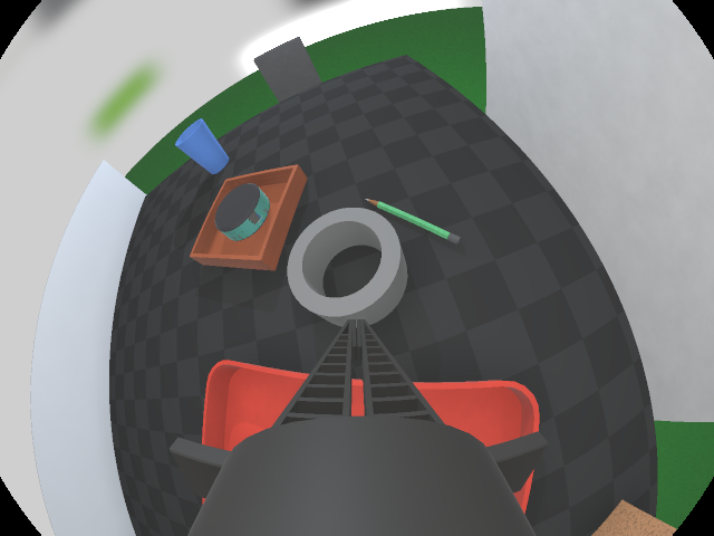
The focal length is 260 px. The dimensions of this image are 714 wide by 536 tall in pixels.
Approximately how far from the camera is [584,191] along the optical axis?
0.40 meters

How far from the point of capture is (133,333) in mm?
366

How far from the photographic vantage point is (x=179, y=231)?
1.413ft

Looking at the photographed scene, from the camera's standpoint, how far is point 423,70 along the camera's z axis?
0.42 meters

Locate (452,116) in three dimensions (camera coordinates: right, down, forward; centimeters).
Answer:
(14.7, -23.4, 33.2)

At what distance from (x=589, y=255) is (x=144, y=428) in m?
0.68

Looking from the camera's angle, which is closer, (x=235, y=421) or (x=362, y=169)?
(x=235, y=421)

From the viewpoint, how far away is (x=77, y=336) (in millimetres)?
305

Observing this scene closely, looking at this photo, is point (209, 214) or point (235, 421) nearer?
point (235, 421)

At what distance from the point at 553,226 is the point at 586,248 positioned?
4.6 centimetres

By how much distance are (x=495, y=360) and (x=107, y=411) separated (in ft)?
2.36

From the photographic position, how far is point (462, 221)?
0.26 metres

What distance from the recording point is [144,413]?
283 millimetres

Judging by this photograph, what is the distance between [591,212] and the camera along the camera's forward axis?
1.293 feet

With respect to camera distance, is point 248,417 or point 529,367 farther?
point 248,417

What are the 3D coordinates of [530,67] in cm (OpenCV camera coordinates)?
(39.6, -45.7, 36.3)

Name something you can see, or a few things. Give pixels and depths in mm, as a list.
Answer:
- cup [203,147]: 405 mm
- tray [254,241]: 335 mm
- pencil [417,221]: 265 mm
- can [242,212]: 316 mm

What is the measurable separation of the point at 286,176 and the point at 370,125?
0.16 meters
